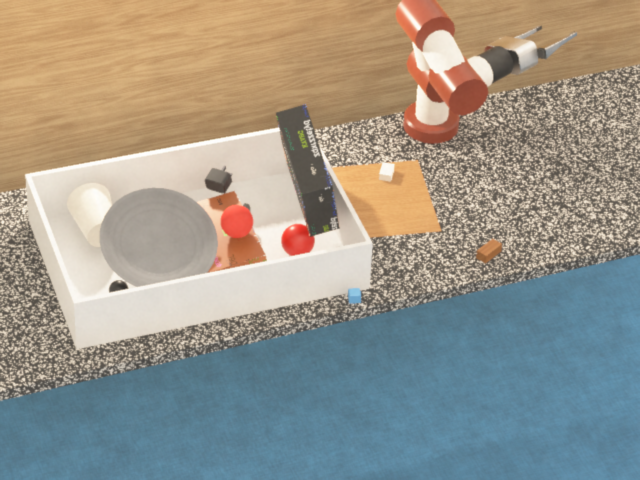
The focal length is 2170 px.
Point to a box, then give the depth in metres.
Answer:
(308,170), 4.246 metres

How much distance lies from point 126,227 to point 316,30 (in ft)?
2.705

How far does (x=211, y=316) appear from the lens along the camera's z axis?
424.0 centimetres

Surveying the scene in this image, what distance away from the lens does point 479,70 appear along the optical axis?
14.780ft

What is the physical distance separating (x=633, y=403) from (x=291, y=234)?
115.8 cm

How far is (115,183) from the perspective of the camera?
14.638ft

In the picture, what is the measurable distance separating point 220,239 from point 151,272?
6.37 inches

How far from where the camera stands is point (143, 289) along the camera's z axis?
413.4 cm

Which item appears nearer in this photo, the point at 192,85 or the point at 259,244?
the point at 259,244

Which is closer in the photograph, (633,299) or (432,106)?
(432,106)

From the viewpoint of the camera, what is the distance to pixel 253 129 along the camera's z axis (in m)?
4.991

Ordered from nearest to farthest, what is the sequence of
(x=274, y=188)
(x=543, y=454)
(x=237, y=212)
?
(x=237, y=212) < (x=274, y=188) < (x=543, y=454)

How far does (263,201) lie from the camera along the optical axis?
4.525m

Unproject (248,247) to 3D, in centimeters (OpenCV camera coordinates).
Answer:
(-14.1, 1.5, 429.2)

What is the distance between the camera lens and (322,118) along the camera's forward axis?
16.551 feet

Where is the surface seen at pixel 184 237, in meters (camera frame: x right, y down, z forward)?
(-0.268, -0.005, 4.299)

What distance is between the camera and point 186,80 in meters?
4.830

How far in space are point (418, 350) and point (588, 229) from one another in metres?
0.830

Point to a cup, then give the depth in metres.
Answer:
(89,209), 4.364 metres
